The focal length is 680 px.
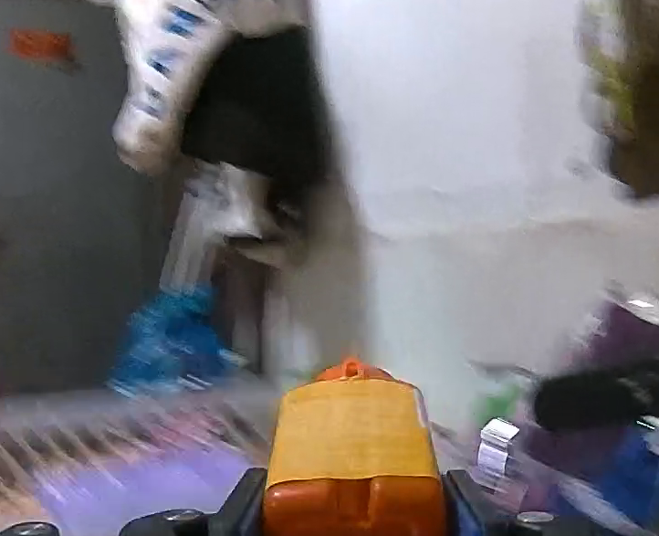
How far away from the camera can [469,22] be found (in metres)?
1.12

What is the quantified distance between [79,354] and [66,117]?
948 mm

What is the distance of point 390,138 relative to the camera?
132.3 cm

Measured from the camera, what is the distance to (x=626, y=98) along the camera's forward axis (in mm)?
569

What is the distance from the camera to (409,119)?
1.27 m

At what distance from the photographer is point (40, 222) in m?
2.50

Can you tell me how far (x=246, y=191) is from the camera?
149.8 centimetres

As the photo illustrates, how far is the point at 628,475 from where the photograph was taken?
0.70 meters

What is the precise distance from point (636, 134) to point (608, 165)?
76mm

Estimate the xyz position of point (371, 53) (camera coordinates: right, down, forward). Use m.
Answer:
(0.084, -0.445, 1.361)

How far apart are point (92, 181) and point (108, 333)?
61.7 cm

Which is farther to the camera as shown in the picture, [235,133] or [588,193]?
[235,133]

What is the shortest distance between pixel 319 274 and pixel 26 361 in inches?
58.37

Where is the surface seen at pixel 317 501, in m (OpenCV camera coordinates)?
(-0.002, 0.042, 0.118)

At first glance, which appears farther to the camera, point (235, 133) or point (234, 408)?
point (235, 133)

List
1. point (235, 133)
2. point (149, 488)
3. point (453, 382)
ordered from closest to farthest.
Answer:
point (149, 488), point (453, 382), point (235, 133)

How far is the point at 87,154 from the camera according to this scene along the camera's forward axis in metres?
2.60

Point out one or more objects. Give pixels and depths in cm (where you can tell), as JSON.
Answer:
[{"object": "orange bottle", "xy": [351, 523], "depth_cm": 11.6}, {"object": "white plastic basket", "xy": [64, 450]}]
